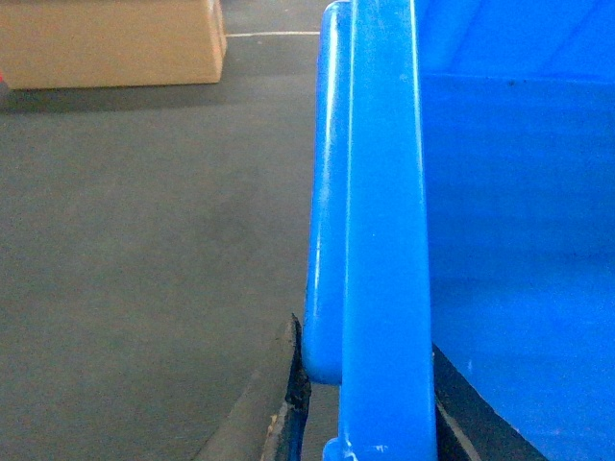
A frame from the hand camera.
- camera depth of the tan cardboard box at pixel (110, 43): 0.710 m
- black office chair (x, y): Not in the image
